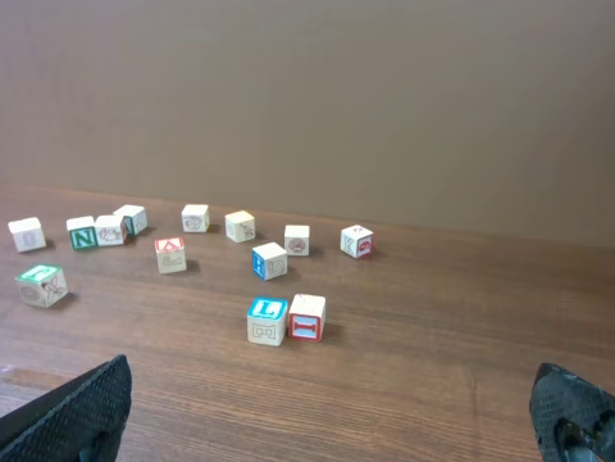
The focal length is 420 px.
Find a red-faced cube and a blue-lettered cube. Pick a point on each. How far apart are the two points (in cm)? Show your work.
Red-faced cube: at (305, 326), depth ≈ 38.0 cm
Blue-lettered cube: at (268, 308), depth ≈ 37.8 cm
Gap across the image ≈ 3.8 cm
Depth gap = 38.0 − 37.8 = 0.2 cm
Distance = √(gap across the image² + depth gap²) = √(3.8² + 0.2²) = 3.8 cm
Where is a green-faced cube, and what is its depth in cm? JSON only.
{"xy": [81, 225], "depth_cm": 51.5}
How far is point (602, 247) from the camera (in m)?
0.593
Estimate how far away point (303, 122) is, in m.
0.588
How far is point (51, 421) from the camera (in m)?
0.069
